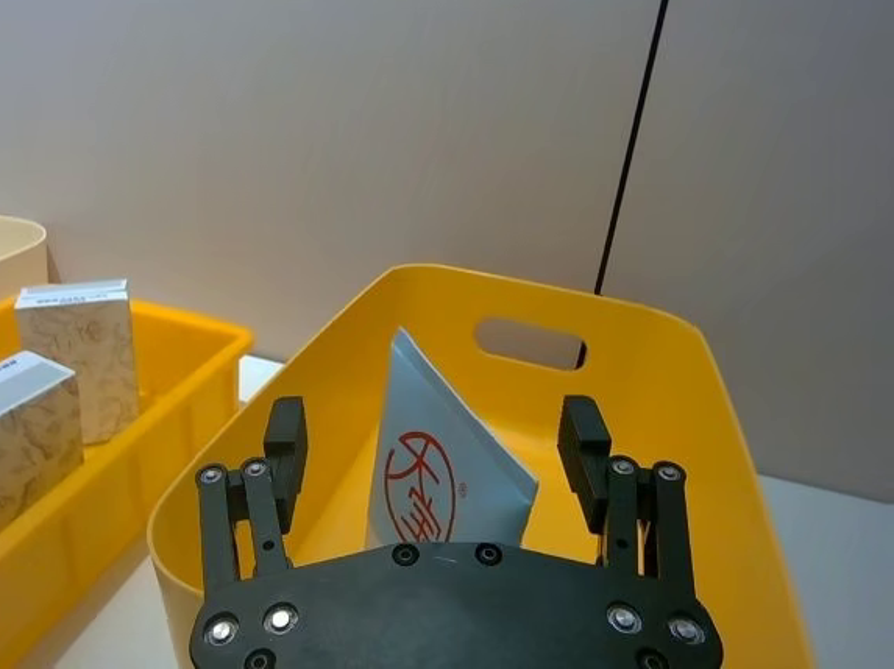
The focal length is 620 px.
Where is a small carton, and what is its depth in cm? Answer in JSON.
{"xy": [77, 325], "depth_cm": 36.1}
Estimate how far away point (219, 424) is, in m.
0.39
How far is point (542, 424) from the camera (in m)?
0.44
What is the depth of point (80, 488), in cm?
26.7
